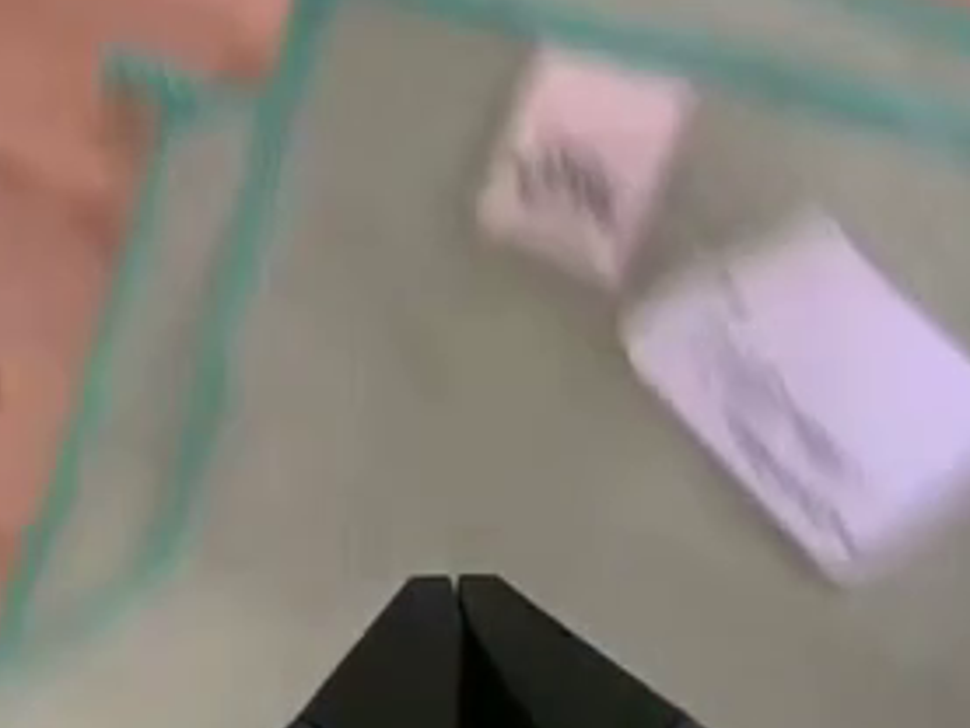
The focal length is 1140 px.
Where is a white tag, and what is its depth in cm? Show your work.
Position in the image: (821, 386)
Endpoints: (714, 268), (943, 514)
Size in pixels = √((943 − 714)² + (514 − 268)²) = 336 px
True size ≈ 5.4 cm
Distance from the camera = focal length × true size / size in pixels = 1140 × 5.4 / 336 = 18.3 cm
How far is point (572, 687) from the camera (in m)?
0.080
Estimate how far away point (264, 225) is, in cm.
22.7
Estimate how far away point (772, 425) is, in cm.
18.8
